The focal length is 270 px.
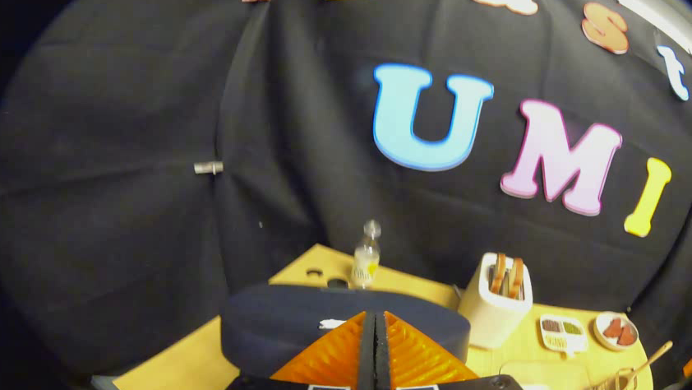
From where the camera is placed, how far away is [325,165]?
2.489ft

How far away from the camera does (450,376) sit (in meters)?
0.073

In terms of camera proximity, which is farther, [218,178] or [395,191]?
[218,178]

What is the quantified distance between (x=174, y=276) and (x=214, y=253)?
0.198m

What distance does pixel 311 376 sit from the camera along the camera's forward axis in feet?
0.264

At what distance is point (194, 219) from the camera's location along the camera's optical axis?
31.22 inches

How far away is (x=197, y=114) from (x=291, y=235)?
1.838 ft

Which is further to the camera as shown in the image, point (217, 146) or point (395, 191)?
point (217, 146)

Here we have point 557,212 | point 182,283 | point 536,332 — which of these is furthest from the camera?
point 182,283

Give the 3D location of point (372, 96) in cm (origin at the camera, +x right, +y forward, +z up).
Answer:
(7.0, 69.2, 31.5)

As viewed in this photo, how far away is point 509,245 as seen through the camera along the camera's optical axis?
63.3cm

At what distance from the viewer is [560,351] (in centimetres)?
35.4

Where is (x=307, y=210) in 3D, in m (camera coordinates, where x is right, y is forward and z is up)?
(-0.123, 0.831, -0.055)

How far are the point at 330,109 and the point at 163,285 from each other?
2.821 feet

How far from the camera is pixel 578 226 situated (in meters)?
0.538

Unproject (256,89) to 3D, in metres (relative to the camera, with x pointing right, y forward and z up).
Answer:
(-0.311, 0.787, 0.402)

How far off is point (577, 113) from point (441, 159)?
0.440 m

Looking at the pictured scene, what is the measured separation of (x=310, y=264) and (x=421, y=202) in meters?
0.367

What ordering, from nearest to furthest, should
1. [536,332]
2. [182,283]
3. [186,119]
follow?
[536,332]
[186,119]
[182,283]

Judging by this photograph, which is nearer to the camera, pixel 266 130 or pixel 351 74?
pixel 351 74

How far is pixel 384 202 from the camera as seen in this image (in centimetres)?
74.3

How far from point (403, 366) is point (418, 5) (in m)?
0.889

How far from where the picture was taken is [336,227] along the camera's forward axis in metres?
0.788
